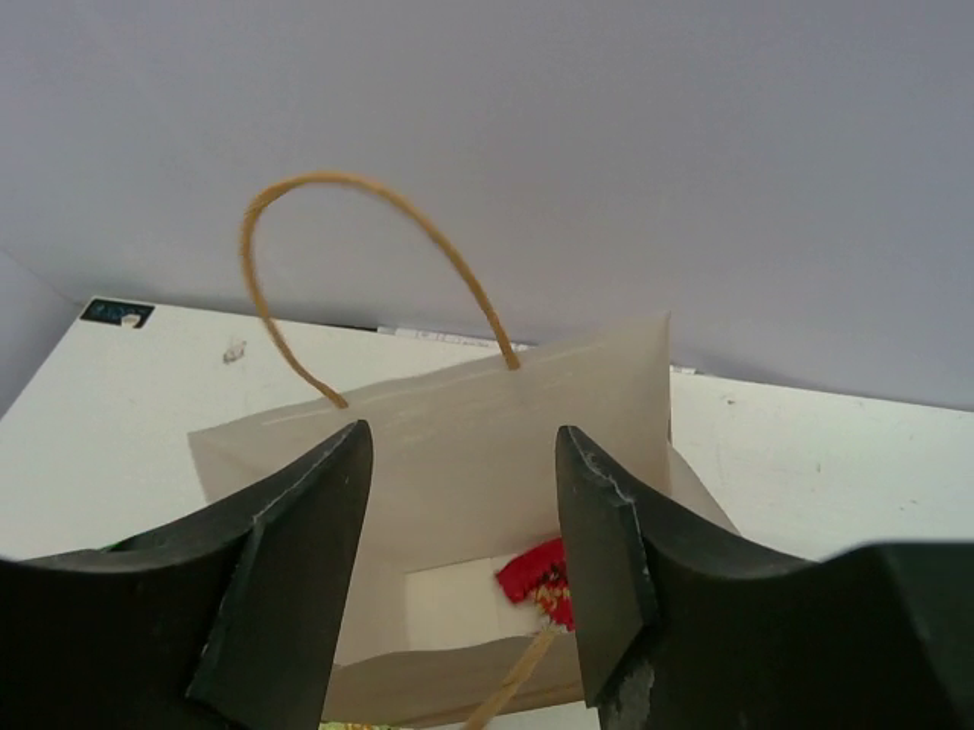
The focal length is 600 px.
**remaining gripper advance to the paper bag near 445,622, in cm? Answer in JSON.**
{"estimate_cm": 5.1}

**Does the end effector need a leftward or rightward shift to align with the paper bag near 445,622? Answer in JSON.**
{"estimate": "left"}

